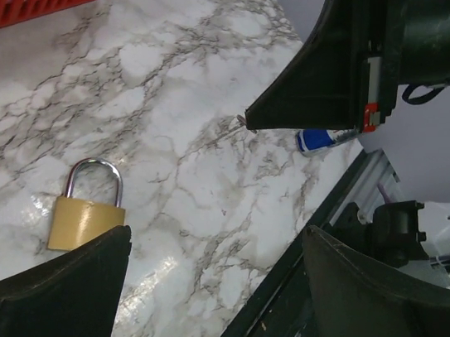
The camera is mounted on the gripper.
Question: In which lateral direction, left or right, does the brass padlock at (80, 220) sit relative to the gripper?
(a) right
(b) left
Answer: (b)

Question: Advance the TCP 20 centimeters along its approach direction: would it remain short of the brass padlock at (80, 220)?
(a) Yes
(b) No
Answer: (b)

